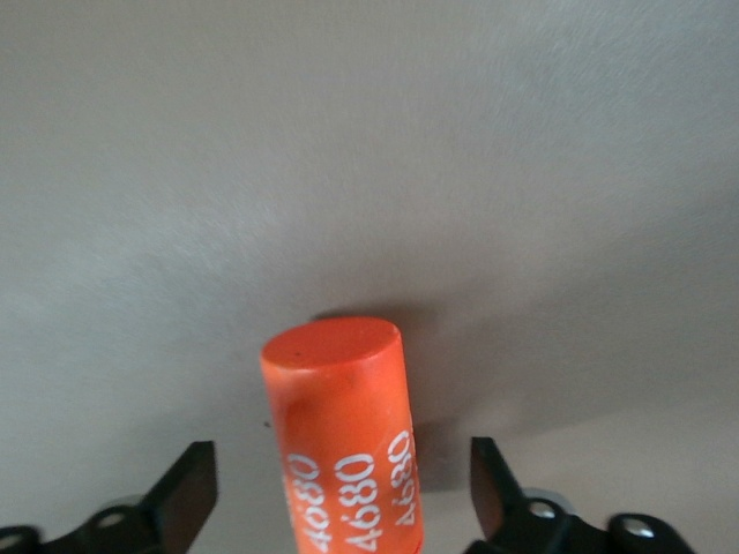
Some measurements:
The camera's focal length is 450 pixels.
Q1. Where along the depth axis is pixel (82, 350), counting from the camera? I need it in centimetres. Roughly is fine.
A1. about 18 cm

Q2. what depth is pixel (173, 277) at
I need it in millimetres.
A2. about 171 mm

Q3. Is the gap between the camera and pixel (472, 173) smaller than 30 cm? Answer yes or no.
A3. yes

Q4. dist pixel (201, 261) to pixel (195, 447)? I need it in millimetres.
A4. about 66 mm

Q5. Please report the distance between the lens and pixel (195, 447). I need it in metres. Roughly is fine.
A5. about 0.14 m

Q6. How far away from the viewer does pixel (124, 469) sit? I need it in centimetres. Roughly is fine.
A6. about 19 cm

